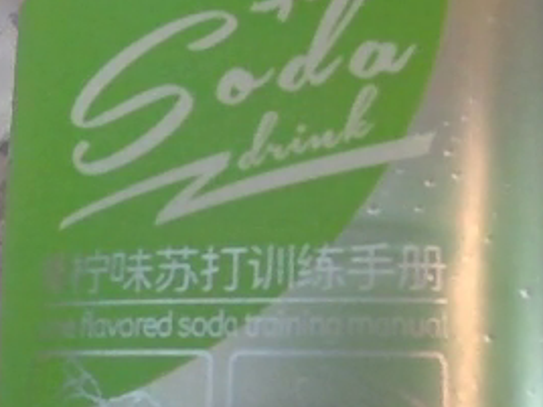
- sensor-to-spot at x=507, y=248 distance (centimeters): 6.1
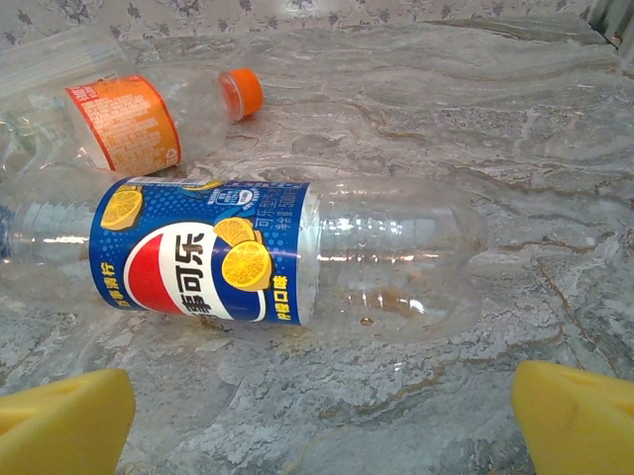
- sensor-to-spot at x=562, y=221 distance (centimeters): 20.0
